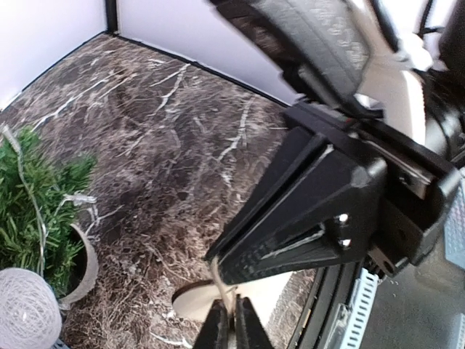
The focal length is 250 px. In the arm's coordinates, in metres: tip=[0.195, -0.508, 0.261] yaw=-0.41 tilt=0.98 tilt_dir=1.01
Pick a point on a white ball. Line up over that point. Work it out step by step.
White ball: at (30, 312)
Going straight down, the gripper lands at: (192, 309)
Error right in the image ≈ -0.099 m
Error up in the image ≈ -0.016 m
Image right, in the arm's axes = (cos(yaw), sin(yaw)) = (cos(-0.41), sin(-0.41)) = (0.917, -0.399)
Image up, in the arm's axes = (-sin(yaw), cos(yaw)) = (0.399, 0.917)
Move = error right · image right + error up · image up = -0.099 · (0.917, -0.399) + (-0.016) · (0.399, 0.917) = (-0.097, 0.025) m
Goal = tip + move = (0.195, -0.508) + (-0.097, 0.025) = (0.098, -0.483) m
Distance to move = √((-0.097)² + 0.025²) = 0.100 m
Lined up before moving (within 0.02 m)? 0.100 ≥ 0.02, so no
